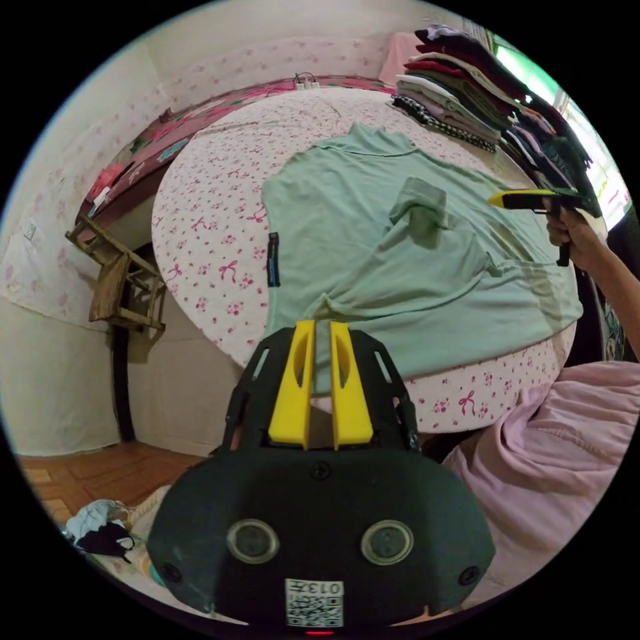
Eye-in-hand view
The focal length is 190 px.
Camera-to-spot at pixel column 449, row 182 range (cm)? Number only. 20.3
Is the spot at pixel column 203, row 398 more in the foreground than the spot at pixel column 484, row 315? no
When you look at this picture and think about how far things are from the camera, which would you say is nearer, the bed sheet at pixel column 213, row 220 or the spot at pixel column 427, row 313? spot at pixel column 427, row 313
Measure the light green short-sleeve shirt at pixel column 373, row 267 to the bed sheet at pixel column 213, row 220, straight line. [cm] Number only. 20.1
